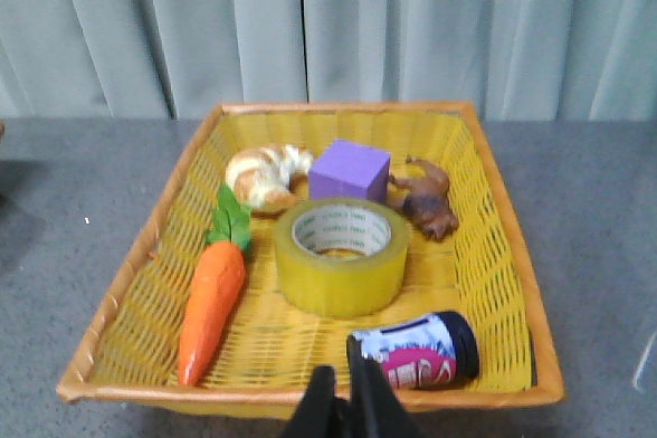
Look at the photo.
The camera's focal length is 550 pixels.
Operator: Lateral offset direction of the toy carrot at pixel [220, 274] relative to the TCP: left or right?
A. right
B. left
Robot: B. left
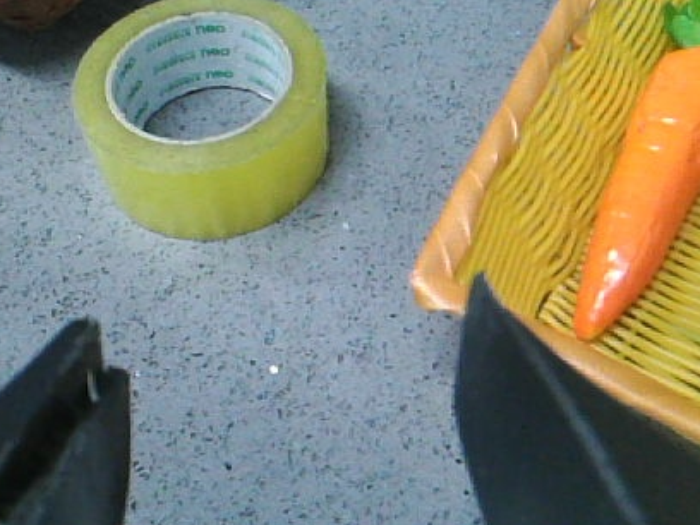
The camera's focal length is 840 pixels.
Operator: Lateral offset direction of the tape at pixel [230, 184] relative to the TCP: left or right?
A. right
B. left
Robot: B. left
